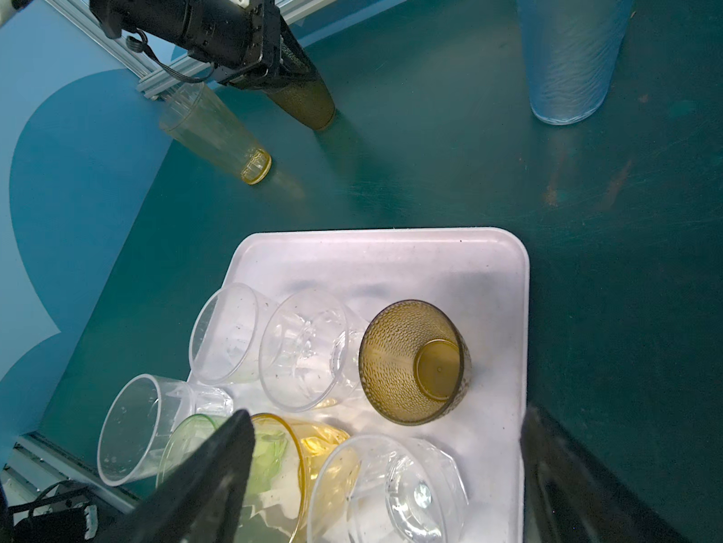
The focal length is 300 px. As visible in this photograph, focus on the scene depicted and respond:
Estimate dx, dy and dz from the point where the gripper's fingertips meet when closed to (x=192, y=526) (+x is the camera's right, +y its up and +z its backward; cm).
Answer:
(-4.3, -1.0, 2.3)

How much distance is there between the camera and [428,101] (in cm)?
38.0

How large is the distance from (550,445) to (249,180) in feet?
1.70

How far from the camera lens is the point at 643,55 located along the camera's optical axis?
262mm

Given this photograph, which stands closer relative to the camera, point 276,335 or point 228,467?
point 228,467

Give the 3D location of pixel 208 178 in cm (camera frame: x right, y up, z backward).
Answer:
(-29.4, 17.2, -60.0)

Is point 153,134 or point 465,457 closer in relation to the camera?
point 465,457

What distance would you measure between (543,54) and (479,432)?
11.54 inches

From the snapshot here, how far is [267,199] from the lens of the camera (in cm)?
47.9

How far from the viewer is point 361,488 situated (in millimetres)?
227

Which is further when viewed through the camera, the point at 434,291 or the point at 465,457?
the point at 434,291

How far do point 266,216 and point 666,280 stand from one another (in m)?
0.46

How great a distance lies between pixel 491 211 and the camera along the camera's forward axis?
29.0 cm

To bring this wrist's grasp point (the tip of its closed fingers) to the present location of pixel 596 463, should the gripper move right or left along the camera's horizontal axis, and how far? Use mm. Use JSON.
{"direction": "right", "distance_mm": 50}

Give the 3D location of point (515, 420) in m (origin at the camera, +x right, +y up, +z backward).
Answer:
(0.116, -0.103, -0.228)

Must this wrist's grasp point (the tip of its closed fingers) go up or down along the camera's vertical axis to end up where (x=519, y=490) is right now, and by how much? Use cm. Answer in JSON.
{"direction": "down", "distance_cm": 9.5}

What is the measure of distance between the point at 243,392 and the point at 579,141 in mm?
433

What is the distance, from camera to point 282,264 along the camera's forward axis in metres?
0.41

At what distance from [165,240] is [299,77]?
0.40 meters

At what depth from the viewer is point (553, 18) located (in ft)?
0.67

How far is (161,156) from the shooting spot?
747 millimetres

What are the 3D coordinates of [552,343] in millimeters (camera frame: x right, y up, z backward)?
(150, -52, -232)

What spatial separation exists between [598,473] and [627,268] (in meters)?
0.22

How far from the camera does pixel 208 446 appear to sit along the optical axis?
8.0 centimetres

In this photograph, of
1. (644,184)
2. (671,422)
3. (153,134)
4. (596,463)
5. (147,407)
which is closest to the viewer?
(596,463)

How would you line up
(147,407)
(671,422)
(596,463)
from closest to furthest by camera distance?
1. (596,463)
2. (671,422)
3. (147,407)

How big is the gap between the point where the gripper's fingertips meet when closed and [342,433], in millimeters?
208
